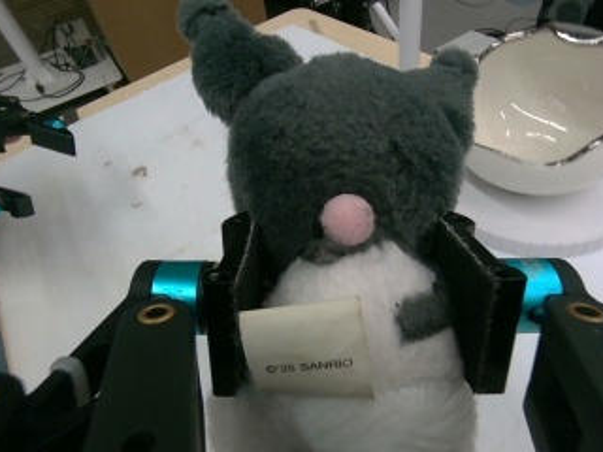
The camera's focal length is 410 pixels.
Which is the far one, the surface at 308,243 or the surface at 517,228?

The surface at 517,228.

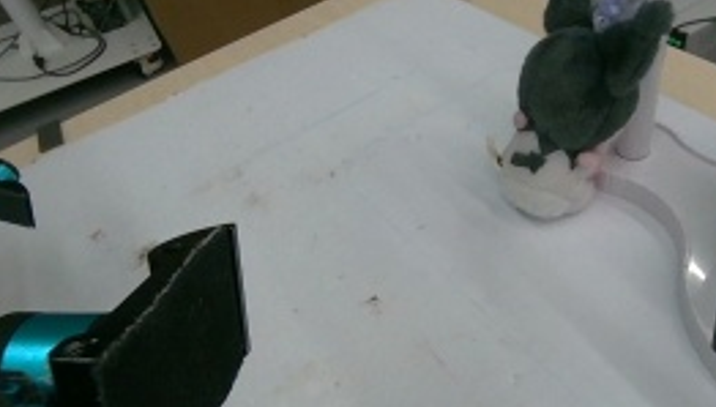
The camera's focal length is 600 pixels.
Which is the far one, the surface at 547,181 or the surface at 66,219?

The surface at 66,219.

